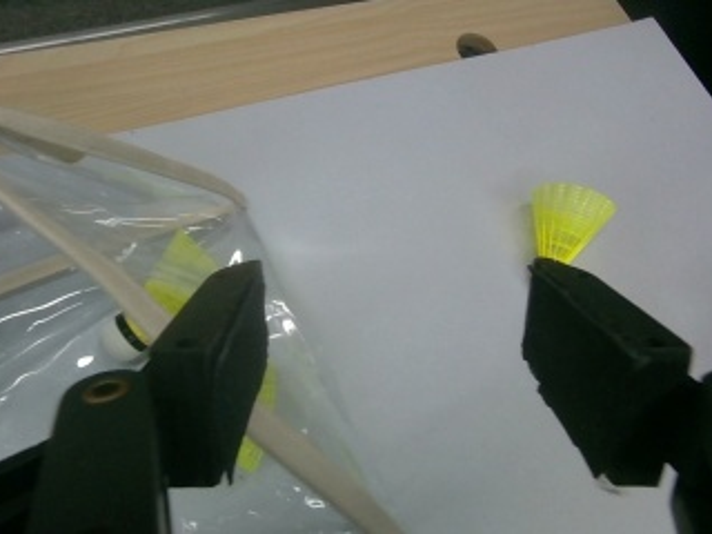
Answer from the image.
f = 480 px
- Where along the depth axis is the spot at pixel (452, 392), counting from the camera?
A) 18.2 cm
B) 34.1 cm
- B
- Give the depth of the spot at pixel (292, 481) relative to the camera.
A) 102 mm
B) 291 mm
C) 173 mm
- B
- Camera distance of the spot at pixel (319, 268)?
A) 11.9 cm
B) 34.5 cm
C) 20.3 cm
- B
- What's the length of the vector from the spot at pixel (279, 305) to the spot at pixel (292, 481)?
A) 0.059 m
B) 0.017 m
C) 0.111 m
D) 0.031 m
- C
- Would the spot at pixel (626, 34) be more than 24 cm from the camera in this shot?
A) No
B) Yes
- B
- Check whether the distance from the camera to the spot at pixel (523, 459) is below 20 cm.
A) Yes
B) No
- B
